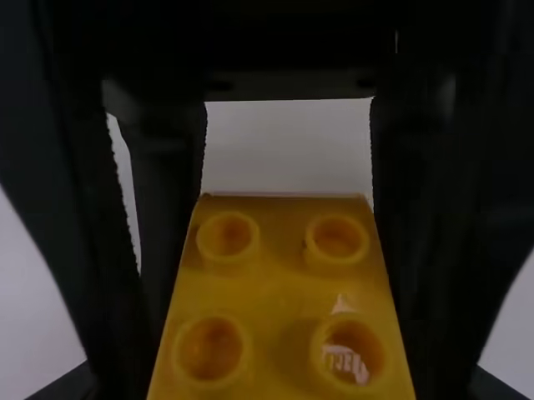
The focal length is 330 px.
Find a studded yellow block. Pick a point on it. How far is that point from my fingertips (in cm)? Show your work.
Where the fingertips would meet: pixel (275, 321), depth ≈ 9.5 cm
Studded yellow block: pixel (282, 310), depth ≈ 5.5 cm
Ahead = object depth - fingertip depth = 5.5 - 9.5 = -4.0 cm
Right of the fingertips ≈ 0.1 cm
Down from the fingertips ≈ -1.6 cm
Total distance = √(ahead² + right² + down²) = √((-4.0)² + 0.1² + (-1.6)²) = 4.3 cm
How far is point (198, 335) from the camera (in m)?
0.055
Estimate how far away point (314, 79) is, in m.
0.088
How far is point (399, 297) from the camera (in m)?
0.062
